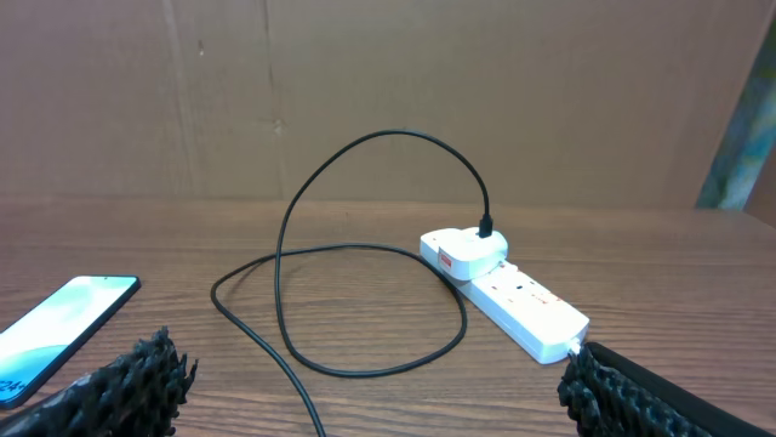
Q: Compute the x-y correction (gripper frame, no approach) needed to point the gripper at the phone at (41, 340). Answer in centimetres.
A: 30.0cm left, then 16.8cm down
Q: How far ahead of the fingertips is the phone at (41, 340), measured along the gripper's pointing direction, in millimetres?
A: Roughly 190mm
